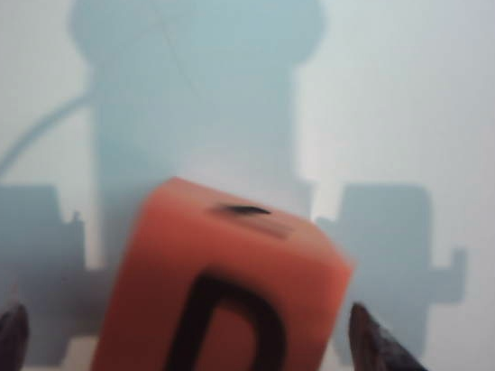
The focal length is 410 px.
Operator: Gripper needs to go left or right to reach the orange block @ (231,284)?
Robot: The orange block @ (231,284)? right.
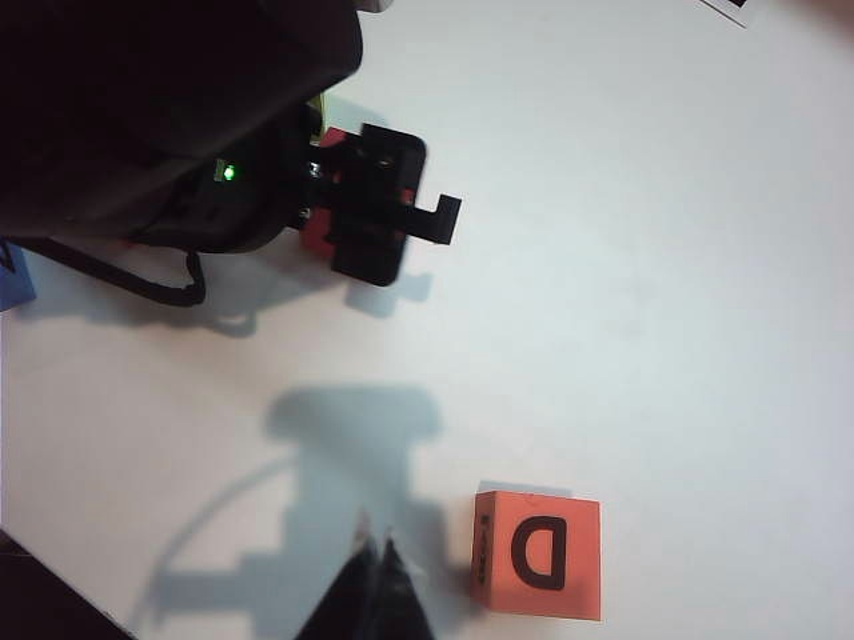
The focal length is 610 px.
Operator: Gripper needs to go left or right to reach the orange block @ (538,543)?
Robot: The orange block @ (538,543)? right.
